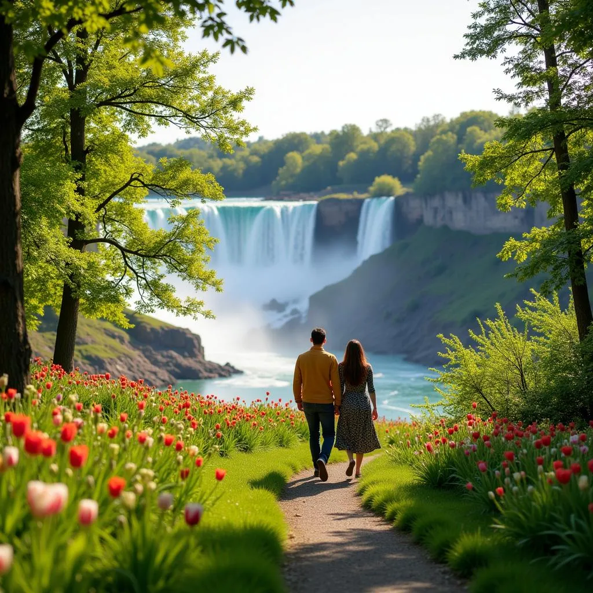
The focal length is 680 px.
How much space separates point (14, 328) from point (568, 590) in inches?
229

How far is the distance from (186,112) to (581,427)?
34.7 ft

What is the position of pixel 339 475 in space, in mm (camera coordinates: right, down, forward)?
(730, 3075, 11695)

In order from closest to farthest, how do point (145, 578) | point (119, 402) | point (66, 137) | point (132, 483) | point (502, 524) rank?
point (145, 578), point (132, 483), point (502, 524), point (119, 402), point (66, 137)

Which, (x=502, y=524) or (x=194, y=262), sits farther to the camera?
(x=194, y=262)

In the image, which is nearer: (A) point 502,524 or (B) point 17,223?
(A) point 502,524

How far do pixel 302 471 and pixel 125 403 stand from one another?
3498 millimetres

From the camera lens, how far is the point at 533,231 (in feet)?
48.3

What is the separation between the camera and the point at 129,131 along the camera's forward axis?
16453 mm

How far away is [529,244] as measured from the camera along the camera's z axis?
1453 cm

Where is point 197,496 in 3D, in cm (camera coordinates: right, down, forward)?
(-89, 180, 616)

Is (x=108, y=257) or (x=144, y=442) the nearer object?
(x=144, y=442)

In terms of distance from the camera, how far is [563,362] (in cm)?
1280

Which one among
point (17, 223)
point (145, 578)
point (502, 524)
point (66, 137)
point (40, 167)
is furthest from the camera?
point (66, 137)

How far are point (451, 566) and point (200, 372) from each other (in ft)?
184

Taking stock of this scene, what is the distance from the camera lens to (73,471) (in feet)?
15.2

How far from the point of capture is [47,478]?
4.54 meters

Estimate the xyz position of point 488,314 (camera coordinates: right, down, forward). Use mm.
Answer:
(20206, 1859, 71750)

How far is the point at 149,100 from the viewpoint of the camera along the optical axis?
15195 millimetres

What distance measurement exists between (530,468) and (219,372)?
55.8 m

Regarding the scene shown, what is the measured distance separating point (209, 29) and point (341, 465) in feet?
29.3

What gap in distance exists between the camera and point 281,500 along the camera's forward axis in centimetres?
909

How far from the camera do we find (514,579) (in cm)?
475
